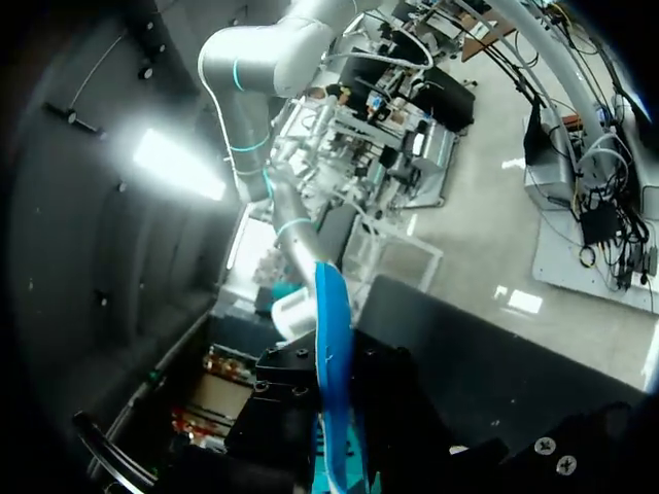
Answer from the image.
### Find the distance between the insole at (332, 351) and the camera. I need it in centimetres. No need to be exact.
8 cm.

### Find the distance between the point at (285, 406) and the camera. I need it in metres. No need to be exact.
0.06 m.

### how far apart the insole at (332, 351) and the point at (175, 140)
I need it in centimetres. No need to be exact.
303 cm.

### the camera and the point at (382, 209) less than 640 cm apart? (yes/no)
Yes.

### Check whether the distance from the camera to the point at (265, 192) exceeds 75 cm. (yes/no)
No.

